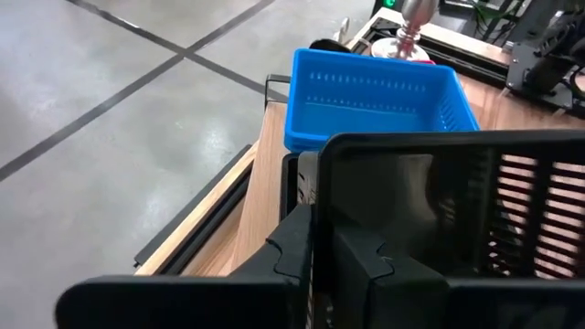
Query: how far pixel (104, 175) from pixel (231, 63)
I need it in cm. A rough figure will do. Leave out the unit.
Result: 111
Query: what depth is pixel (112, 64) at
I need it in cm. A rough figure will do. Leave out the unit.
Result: 196
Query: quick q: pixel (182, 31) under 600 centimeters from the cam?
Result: yes
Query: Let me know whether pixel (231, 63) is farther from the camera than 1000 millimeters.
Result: yes
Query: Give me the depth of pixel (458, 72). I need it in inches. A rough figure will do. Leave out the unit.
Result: 27
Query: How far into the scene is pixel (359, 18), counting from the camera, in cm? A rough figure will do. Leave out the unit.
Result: 257
